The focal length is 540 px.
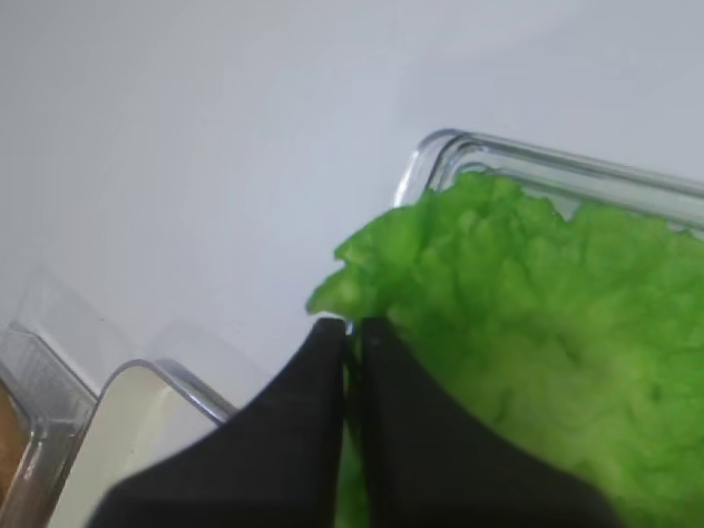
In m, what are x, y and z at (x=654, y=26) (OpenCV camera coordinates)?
(0.107, -0.084, 0.191)

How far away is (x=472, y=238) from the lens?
5.78 inches

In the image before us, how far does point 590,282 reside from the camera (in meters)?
0.145

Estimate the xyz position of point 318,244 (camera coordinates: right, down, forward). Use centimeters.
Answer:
(-1.6, -0.9, 25.8)

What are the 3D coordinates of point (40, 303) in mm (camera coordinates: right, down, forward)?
(-217, 27, 385)

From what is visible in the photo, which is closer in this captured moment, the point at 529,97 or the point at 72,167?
the point at 529,97

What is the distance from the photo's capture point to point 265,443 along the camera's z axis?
0.069 m

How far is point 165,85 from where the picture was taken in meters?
0.354

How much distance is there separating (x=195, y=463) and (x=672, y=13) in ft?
0.696

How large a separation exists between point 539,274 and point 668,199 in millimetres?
36

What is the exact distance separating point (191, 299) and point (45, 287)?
15.2cm

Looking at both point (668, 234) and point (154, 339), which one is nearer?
point (668, 234)

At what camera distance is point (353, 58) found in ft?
0.880

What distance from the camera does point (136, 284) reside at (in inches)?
12.95

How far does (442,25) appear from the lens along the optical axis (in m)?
0.242

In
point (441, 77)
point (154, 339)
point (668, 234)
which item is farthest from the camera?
point (154, 339)

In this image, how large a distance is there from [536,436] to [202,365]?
18.7 cm

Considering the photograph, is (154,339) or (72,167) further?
(72,167)

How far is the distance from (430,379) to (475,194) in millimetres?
74

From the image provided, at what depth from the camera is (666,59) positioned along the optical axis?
0.615 ft

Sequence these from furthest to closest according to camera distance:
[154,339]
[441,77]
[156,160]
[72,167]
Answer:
[72,167] > [156,160] > [154,339] > [441,77]

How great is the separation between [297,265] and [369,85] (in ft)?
0.306

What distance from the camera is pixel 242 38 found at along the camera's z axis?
320mm
